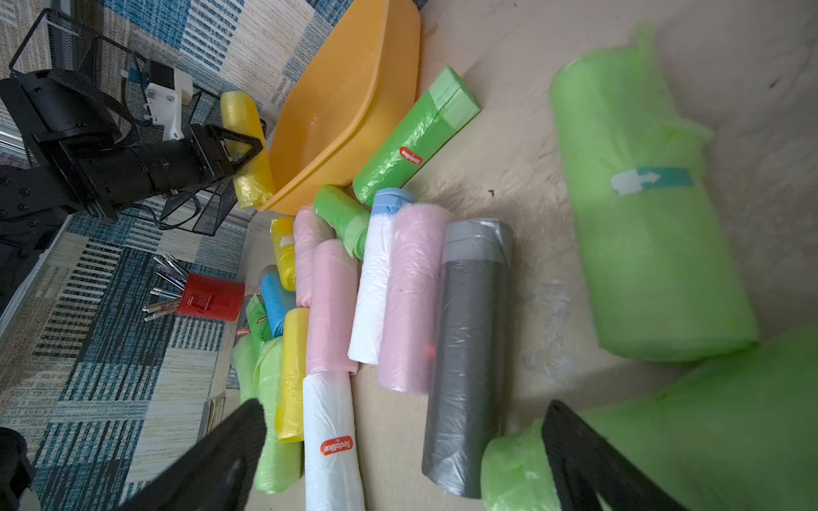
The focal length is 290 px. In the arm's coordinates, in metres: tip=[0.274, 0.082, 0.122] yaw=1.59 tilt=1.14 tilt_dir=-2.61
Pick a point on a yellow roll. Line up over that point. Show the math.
Yellow roll: at (296, 322)
Spot straight below the gripper: (548, 413)
Error right in the picture ≈ -0.264 m
Error up in the picture ≈ 0.086 m
Picture right, in the arm's axes = (cos(yaw), sin(yaw)) = (cos(1.59), sin(1.59)) = (-0.019, 1.000)
Picture up, in the arm's axes = (-sin(yaw), cos(yaw)) = (-1.000, -0.019)
Move = error right * picture right + error up * picture up = -0.264 * (-0.019, 1.000) + 0.086 * (-1.000, -0.019) = (-0.081, -0.266) m
Target = tip + move = (0.274, 0.082) + (-0.081, -0.266) = (0.193, -0.184) m
Length of the move = sqrt((-0.081)^2 + (-0.266)^2) = 0.278 m
Already lined up (within 0.02 m)? 0.278 >= 0.02, so no
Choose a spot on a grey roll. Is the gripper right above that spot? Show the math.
Grey roll: at (464, 409)
Spot straight below the gripper: (548, 413)
Error right in the picture ≈ -0.031 m
Error up in the picture ≈ 0.002 m
Picture right, in the arm's axes = (cos(yaw), sin(yaw)) = (cos(1.59), sin(1.59)) = (-0.019, 1.000)
Picture up, in the arm's axes = (-sin(yaw), cos(yaw)) = (-1.000, -0.019)
Move = error right * picture right + error up * picture up = -0.031 * (-0.019, 1.000) + 0.002 * (-1.000, -0.019) = (-0.001, -0.031) m
Target = tip + move = (0.274, 0.082) + (-0.001, -0.031) = (0.273, 0.051) m
Length of the move = sqrt((-0.001)^2 + (-0.031)^2) = 0.031 m
Lined up (within 0.02 m)? 0.031 >= 0.02, so no
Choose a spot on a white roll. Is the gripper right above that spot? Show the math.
White roll: at (330, 449)
Spot straight below the gripper: (548, 413)
Error right in the picture ≈ -0.175 m
Error up in the picture ≈ -0.030 m
Picture right, in the arm's axes = (cos(yaw), sin(yaw)) = (cos(1.59), sin(1.59)) = (-0.019, 1.000)
Picture up, in the arm's axes = (-sin(yaw), cos(yaw)) = (-1.000, -0.019)
Move = error right * picture right + error up * picture up = -0.175 * (-0.019, 1.000) + (-0.030) * (-1.000, -0.019) = (0.033, -0.174) m
Target = tip + move = (0.274, 0.082) + (0.033, -0.174) = (0.307, -0.092) m
Length of the move = sqrt(0.033^2 + (-0.174)^2) = 0.177 m
Lined up (within 0.02 m)? 0.177 >= 0.02, so no
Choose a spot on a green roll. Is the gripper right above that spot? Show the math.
Green roll: at (447, 107)
Spot straight below the gripper: (548, 413)
Error right in the picture ≈ -0.024 m
Error up in the picture ≈ 0.222 m
Picture right, in the arm's axes = (cos(yaw), sin(yaw)) = (cos(1.59), sin(1.59)) = (-0.019, 1.000)
Picture up, in the arm's axes = (-sin(yaw), cos(yaw)) = (-1.000, -0.019)
Move = error right * picture right + error up * picture up = -0.024 * (-0.019, 1.000) + 0.222 * (-1.000, -0.019) = (-0.222, -0.028) m
Target = tip + move = (0.274, 0.082) + (-0.222, -0.028) = (0.052, 0.054) m
Length of the move = sqrt((-0.222)^2 + (-0.028)^2) = 0.224 m
Lined up (within 0.02 m)? 0.224 >= 0.02, so no
